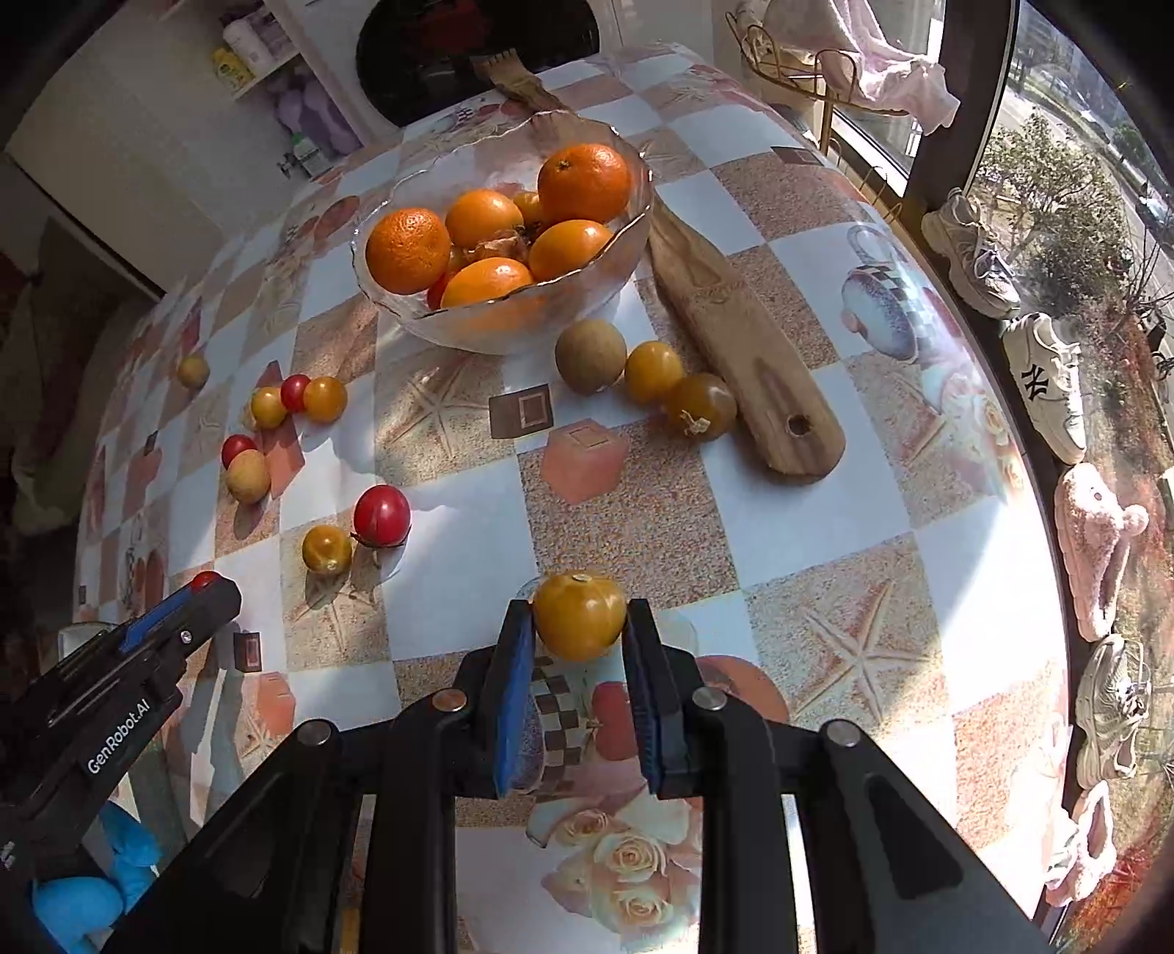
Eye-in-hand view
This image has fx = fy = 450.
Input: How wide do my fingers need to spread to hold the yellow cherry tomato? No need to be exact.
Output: 2 centimeters
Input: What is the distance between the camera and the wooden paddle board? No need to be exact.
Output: 15 centimeters
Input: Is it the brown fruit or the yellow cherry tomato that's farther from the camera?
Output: the brown fruit
